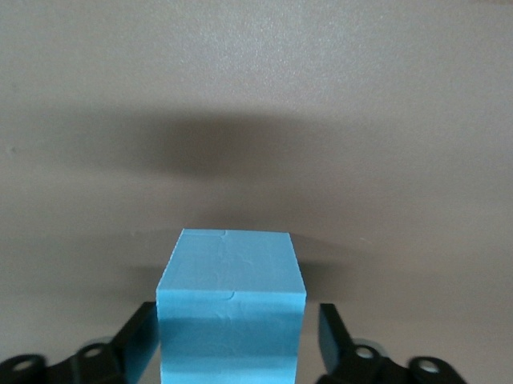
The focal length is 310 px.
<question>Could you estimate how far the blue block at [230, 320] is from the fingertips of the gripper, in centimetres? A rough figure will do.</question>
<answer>approximately 4 cm</answer>
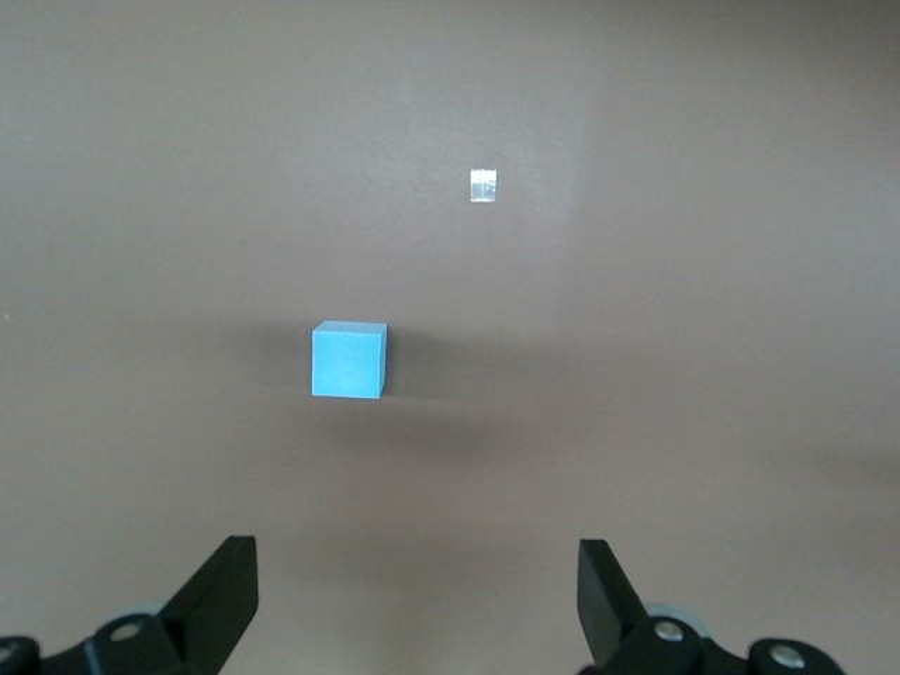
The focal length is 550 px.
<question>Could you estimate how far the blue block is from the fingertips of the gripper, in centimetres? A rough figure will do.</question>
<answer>approximately 34 cm</answer>
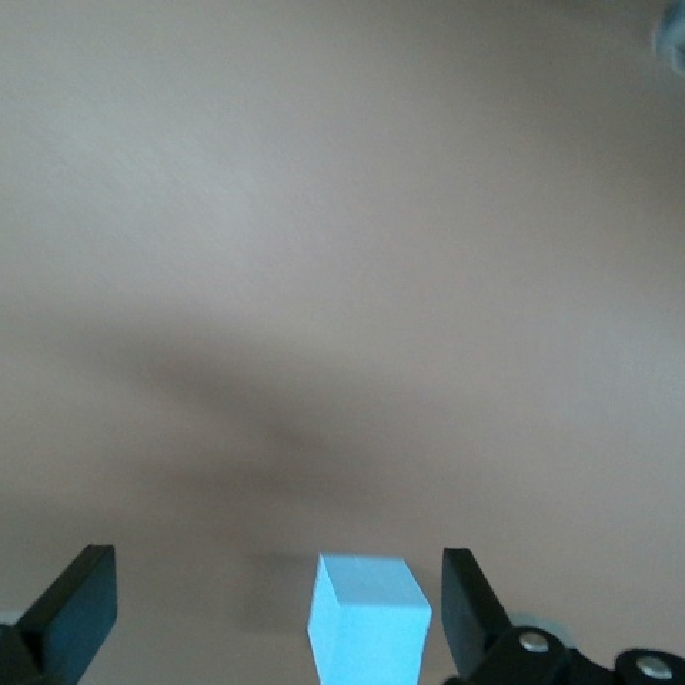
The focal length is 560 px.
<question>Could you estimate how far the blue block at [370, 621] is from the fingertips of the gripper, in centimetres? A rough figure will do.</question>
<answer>approximately 11 cm</answer>
